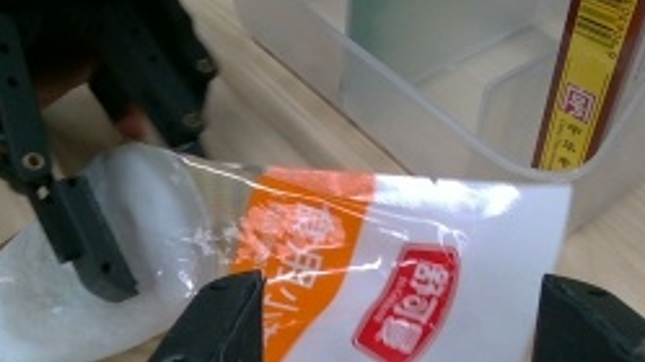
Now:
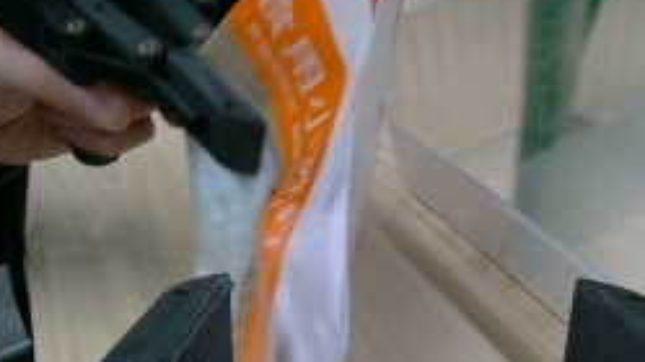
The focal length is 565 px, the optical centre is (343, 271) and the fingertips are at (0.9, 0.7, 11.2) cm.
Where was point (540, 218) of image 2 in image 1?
[374, 49]
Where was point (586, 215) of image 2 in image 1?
[425, 61]
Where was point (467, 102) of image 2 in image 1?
out of view
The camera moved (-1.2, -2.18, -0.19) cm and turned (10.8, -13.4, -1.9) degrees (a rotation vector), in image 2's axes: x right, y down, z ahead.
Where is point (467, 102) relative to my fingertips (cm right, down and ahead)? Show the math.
Same point in image 1: out of view, so can't triangulate
Estimated depth ≈ 33.5 cm
Right of the camera = (x − centre x) × depth / focal length = (467 − 343) × 33.5 / 565 = 7.4 cm
Down from the camera = (y − centre y) × depth / focal length = (102 − 271) × 33.5 / 565 = -10.0 cm
Offset = (right, down, depth) − fingertips = (7.4, -10.0, 33.5) − (0.9, 0.7, 11.2) = (6.5, -10.7, 22.3) cm
Between the fingers? no
